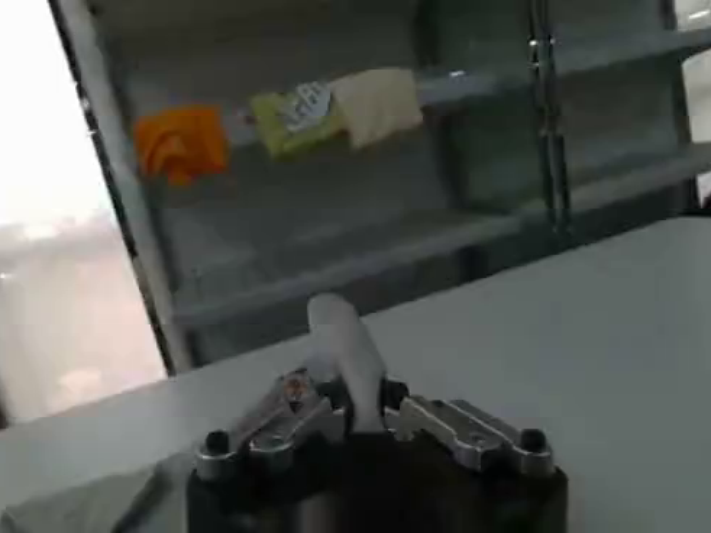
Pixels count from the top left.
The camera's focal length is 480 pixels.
| real distance point (697, 116) to point (449, 32) (m) | 1.22 |
| real distance point (31, 220) to point (393, 280) (m) | 1.15 |
| real distance point (524, 116) to point (259, 265) (m) | 0.77 |
| closest between point (31, 220) and point (697, 116) | point (31, 220) |
| nearer of point (524, 116) and point (393, 280) | point (524, 116) |
